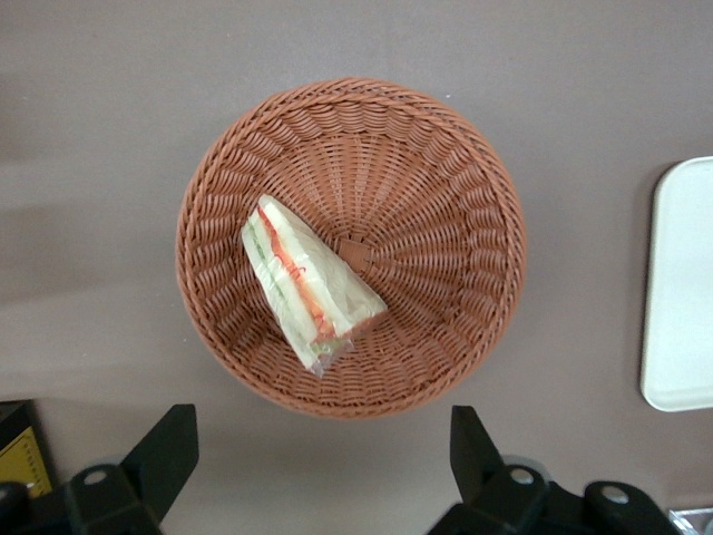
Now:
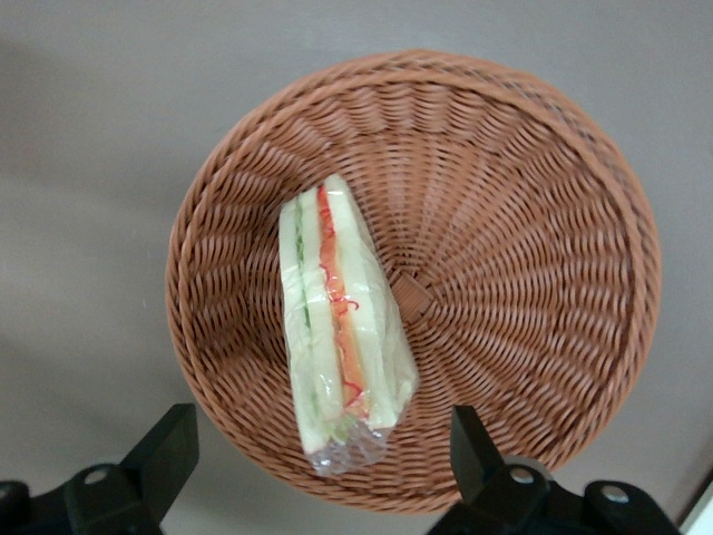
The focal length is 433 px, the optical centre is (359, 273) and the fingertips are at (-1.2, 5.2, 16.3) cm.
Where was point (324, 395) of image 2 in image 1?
[303, 329]
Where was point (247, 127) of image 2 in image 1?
[192, 191]
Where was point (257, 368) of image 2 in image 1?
[277, 349]
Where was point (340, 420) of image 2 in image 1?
[318, 339]
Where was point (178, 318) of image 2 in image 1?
[206, 332]
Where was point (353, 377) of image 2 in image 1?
[316, 311]
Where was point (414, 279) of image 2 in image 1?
[350, 239]
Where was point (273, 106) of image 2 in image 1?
[202, 171]
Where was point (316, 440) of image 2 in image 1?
[310, 358]
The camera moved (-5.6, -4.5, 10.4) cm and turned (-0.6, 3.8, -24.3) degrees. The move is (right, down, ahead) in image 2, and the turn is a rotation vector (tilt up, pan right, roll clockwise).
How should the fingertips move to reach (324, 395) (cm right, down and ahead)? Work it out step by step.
Same point in image 1: (303, 329)
Lens distortion: small
With the camera's turn undone = (303, 329) rotated by (0.6, -3.8, 24.3) degrees = (257, 291)
Disparity in y = 291 − 395 = -104 px
Pixels from centre = 291 − 273 = 18 px
Depth = (focal length × move down − pixels from centre × move ahead) ÷ disparity = (433 × (-4.5) − 18 × 10.4) ÷ (-104) = (-1948.5 − 187.2) ÷ (-104) = -2135.7 ÷ (-104) = 20.5 cm
Right of the camera = (x − centre x) × depth ÷ focal length = (324 − 359) × 20.5 ÷ 433 = -1.7 cm
Down from the camera = (y − centre y) × depth ÷ focal length = (395 − 273) × 20.5 ÷ 433 = 5.8 cm
Offset = (right, down, depth) − fingertips = (-1.7, 5.8, 20.5) − (-1.2, 5.2, 16.3) = (-0.5, 0.6, 4.2) cm
Between the fingers? no
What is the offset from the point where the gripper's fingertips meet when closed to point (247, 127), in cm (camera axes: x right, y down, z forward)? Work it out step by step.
Same point in image 1: (192, 191)
Lens distortion: small
With the camera's turn undone = (192, 191) rotated by (0.6, -3.8, 24.3) degrees = (210, 115)
Disparity in x = 210 − 247 = -37 px
Pixels from centre = 210 − 359 = -149 px
Depth = (focal length × move right − pixels from centre × move ahead) ÷ disparity = (433 × (-5.6) − (-149) × 10.4) ÷ (-37) = (-2424.8 − (-1549.6)) ÷ (-37) = -875.2 ÷ (-37) = 23.7 cm
Right of the camera = (x − centre x) × depth ÷ focal length = (247 − 359) × 23.7 ÷ 433 = -6.1 cm
Down from the camera = (y − centre y) × depth ÷ focal length = (127 − 273) × 23.7 ÷ 433 = -8.0 cm
Offset = (right, down, depth) − fingertips = (-6.1, -8.0, 23.7) − (-1.2, 5.2, 16.3) = (-4.9, -13.2, 7.4) cm
Between the fingers? no
